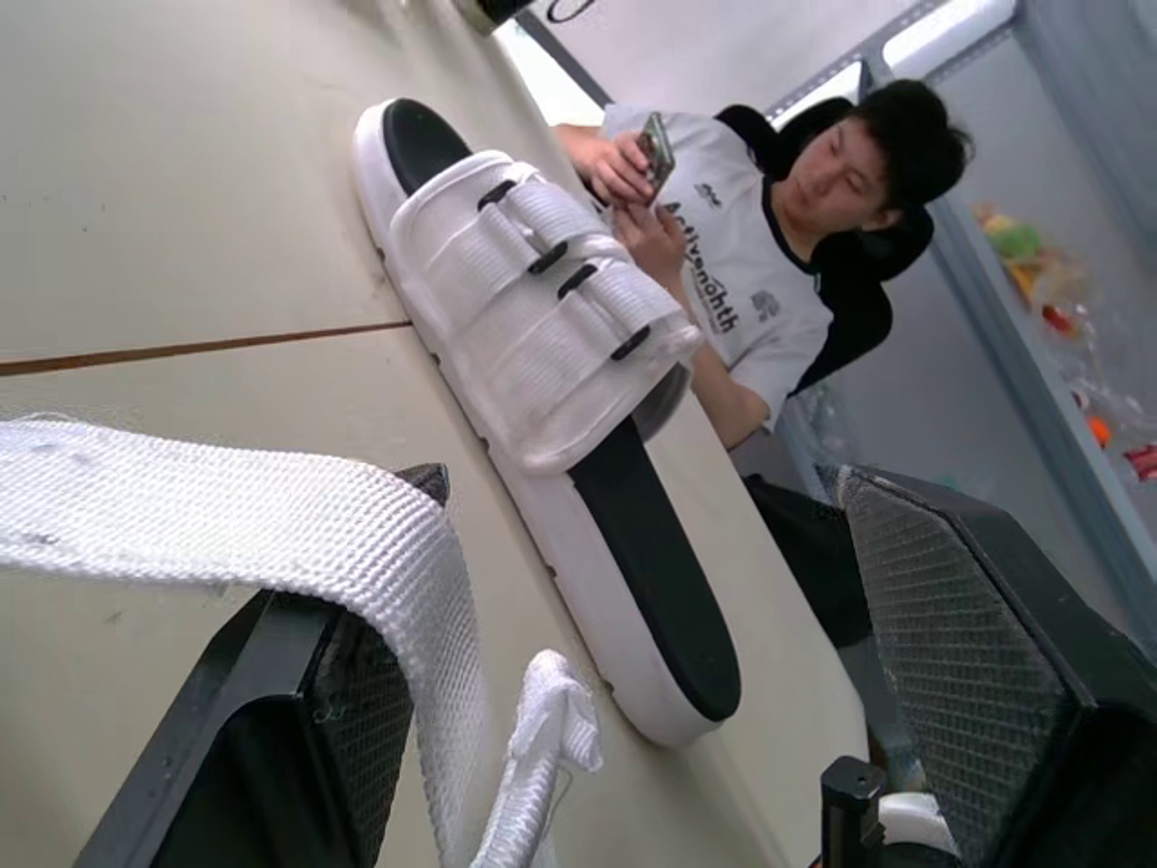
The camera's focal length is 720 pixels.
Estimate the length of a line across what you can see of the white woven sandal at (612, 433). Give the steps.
True span ≈ 25.0 cm
Edges: (443, 120), (739, 668)
Apparent span = √((739 - 443)² + (668 - 120)²) = 623 px
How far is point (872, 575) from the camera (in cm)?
9.7
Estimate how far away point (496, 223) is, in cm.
23.8
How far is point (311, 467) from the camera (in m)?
0.078
